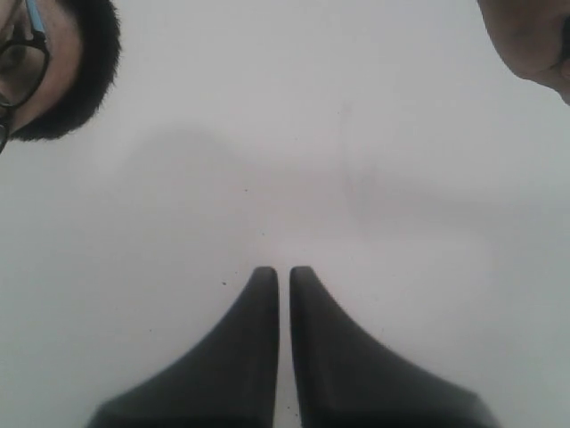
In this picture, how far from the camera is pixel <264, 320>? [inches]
The z-distance from the camera to pixel <264, 320> is 3.3 in.
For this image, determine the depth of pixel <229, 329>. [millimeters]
In this image, the depth of pixel <229, 329> is roughly 79 mm.
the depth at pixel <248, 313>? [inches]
From where the picture was taken, pixel <248, 313> is about 3.4 in away.
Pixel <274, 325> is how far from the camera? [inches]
In this image, the depth of pixel <274, 325> is roughly 3.5 in.
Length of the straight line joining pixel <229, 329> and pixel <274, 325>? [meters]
The distance from pixel <229, 329> to pixel <274, 325> is 0.012 m.
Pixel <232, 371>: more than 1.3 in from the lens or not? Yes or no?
yes
